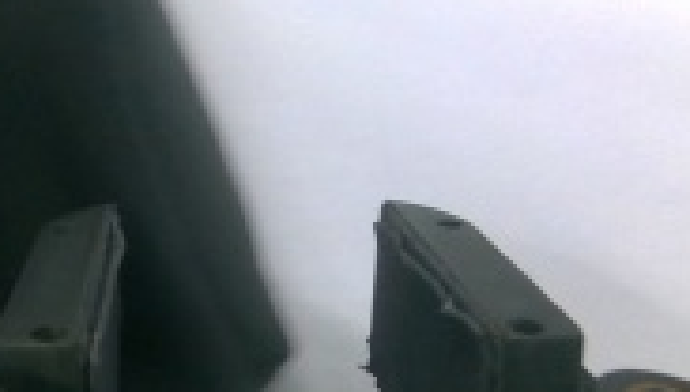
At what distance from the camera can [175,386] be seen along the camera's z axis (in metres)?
0.122

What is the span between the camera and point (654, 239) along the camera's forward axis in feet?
0.495

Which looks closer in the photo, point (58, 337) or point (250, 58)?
point (58, 337)

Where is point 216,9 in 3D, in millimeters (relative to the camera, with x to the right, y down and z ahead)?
(-27, -39, 170)

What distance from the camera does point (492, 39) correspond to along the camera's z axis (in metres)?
0.167

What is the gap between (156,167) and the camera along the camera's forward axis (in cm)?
14.4

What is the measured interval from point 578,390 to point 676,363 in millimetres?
72

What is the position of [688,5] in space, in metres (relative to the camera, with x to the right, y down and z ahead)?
(0.063, -0.036, 0.172)

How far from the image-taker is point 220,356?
0.410 feet

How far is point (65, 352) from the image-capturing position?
7.0cm

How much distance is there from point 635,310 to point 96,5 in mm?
114

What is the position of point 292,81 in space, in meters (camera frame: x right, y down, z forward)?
(-0.011, -0.023, 0.164)

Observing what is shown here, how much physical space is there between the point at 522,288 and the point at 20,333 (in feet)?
0.161

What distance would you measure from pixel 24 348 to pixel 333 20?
0.114m

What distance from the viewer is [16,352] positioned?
0.228 ft

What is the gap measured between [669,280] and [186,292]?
0.262 ft

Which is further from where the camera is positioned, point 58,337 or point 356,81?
point 356,81

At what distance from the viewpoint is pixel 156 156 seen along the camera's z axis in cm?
14.5

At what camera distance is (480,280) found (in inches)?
3.45
